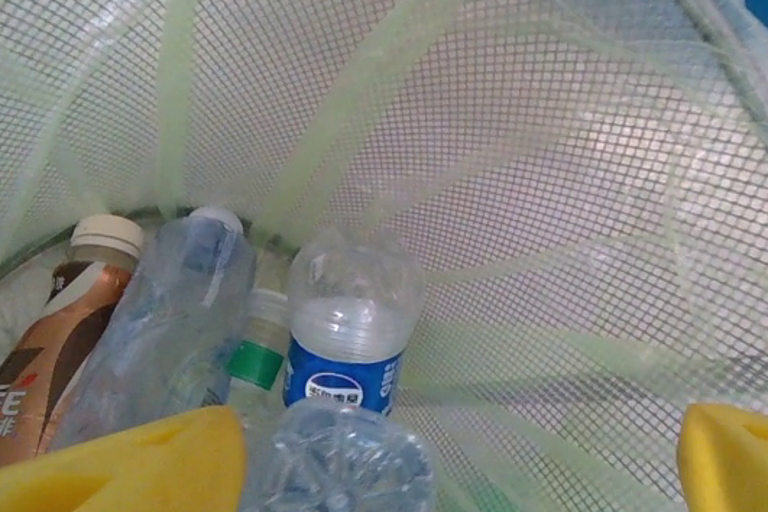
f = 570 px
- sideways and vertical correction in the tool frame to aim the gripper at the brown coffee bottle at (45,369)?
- left 6.8 inches, then down 3.3 inches
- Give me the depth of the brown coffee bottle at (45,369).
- 9.3 inches
